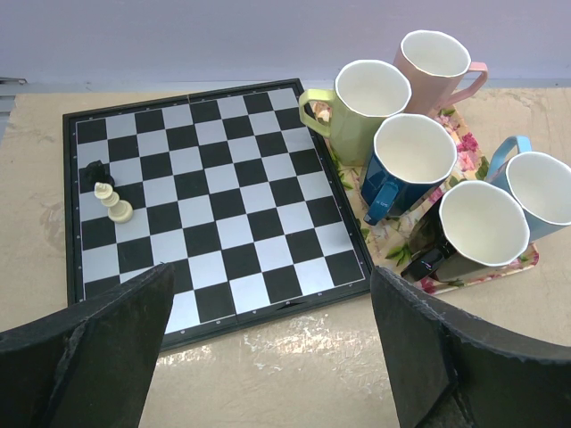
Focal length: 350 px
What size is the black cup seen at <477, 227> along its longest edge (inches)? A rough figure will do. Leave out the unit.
5

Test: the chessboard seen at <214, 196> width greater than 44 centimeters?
no

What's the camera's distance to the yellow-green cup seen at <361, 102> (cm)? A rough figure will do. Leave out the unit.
40

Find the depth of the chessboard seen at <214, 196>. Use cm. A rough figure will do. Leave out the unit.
41

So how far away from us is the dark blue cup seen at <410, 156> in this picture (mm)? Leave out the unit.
370

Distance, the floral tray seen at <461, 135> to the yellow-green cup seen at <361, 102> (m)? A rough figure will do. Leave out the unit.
0.19

